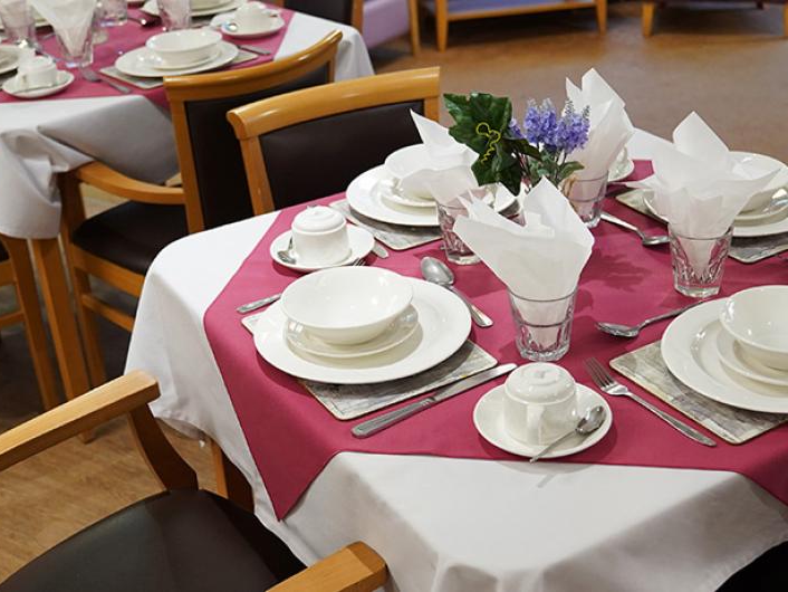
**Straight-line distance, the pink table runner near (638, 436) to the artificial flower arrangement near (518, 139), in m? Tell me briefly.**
Looks like 0.46 m.

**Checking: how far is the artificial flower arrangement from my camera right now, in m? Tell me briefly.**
Estimated at 2.30 m.

